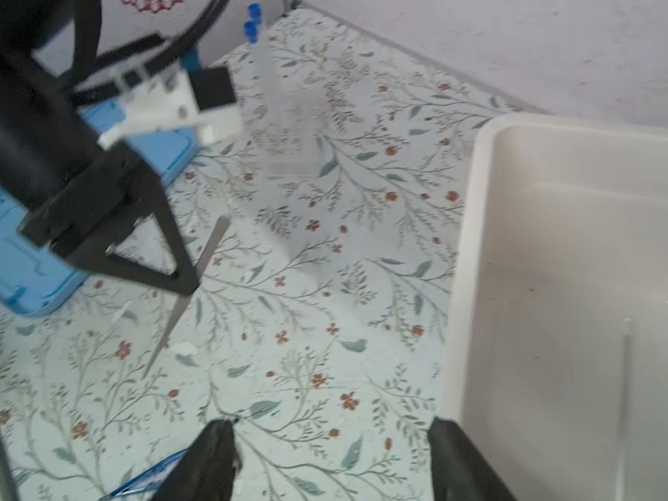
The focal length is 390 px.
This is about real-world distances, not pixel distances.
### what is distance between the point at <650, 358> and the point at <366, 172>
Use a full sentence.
The actual distance between the point at <650, 358> and the point at <366, 172> is close to 13.6 inches.

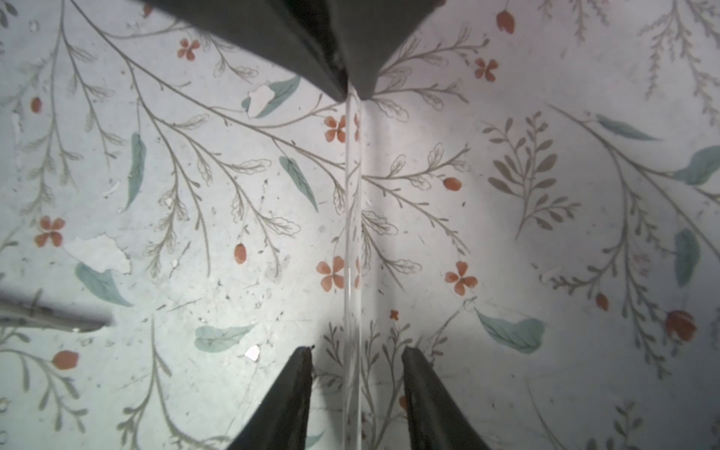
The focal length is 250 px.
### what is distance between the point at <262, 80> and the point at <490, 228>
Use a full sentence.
The actual distance between the point at <262, 80> and the point at <490, 228> is close to 4.9 inches.

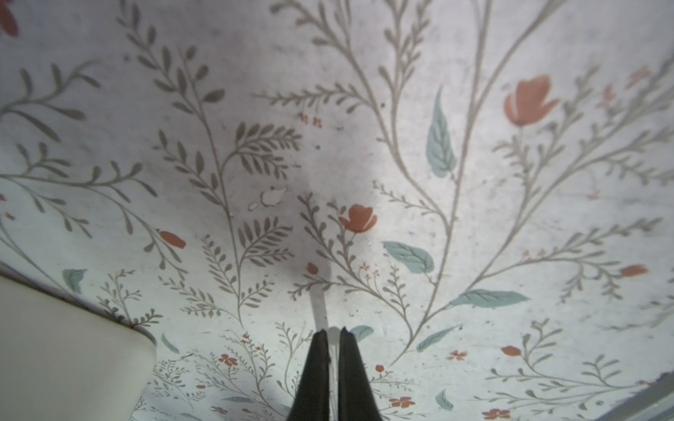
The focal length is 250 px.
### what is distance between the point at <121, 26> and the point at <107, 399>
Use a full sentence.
The actual distance between the point at <121, 26> and the point at <107, 399> is close to 6.3 inches.

